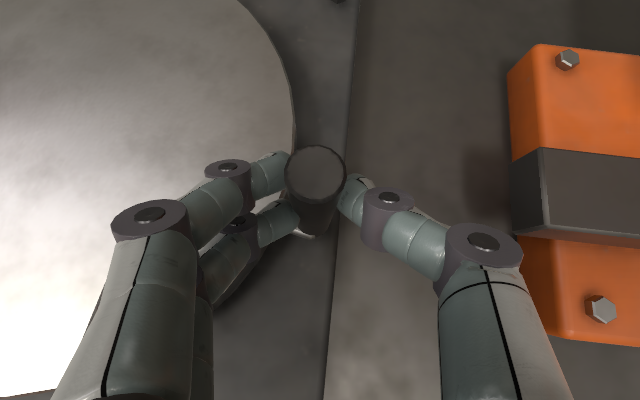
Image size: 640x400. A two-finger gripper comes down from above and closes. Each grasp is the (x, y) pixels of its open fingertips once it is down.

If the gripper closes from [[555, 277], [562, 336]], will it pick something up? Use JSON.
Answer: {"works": false, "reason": "misses"}

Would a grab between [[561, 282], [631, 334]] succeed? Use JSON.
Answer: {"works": true}

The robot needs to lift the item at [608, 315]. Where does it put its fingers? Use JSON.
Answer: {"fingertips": [[590, 276], [599, 342]]}

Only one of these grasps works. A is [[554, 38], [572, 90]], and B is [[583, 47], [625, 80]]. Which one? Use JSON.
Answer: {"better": "A", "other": "misses"}

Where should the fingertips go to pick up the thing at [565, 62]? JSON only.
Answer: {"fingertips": [[543, 47], [584, 79]]}

